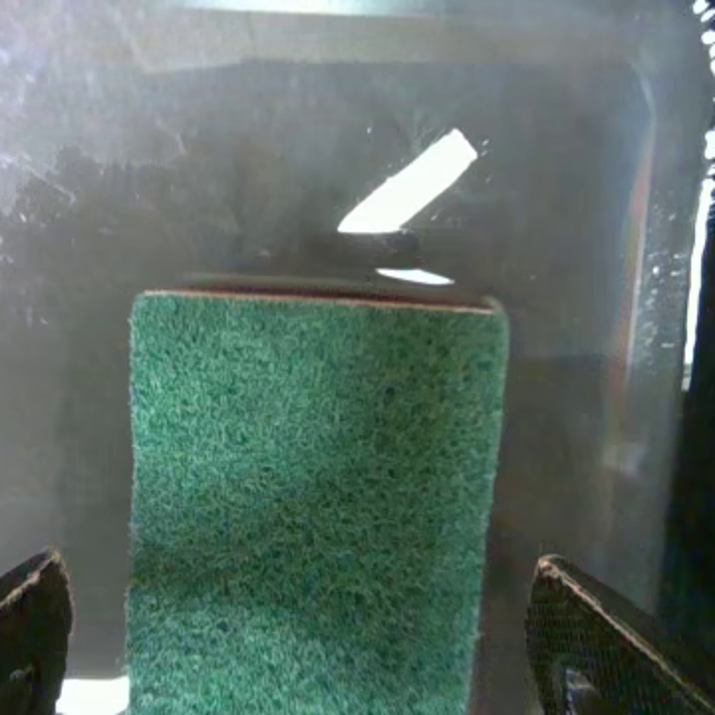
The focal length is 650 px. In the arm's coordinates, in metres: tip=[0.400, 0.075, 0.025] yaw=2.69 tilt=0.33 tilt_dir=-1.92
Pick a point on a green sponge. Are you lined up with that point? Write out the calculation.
Green sponge: pixel (312, 495)
Spot straight below the gripper: (294, 591)
Gap right in the image ~ 0.003 m
Gap up in the image ~ 0.015 m
Image right, in the arm's axes = (cos(yaw), sin(yaw)) = (cos(2.69), sin(2.69)) = (-0.900, 0.436)
Image up, in the arm's axes = (-sin(yaw), cos(yaw)) = (-0.436, -0.900)
Move = gap right * image right + gap up * image up = 0.003 * (-0.900, 0.436) + 0.015 * (-0.436, -0.900) = (-0.009, -0.012) m
New position = tip + move = (0.400, 0.075) + (-0.009, -0.012) = (0.391, 0.063) m
Length of the move = sqrt((-0.009)**2 + (-0.012)**2) = 0.015 m
Lined up (within 0.02 m)? 0.015 < 0.02, so yes
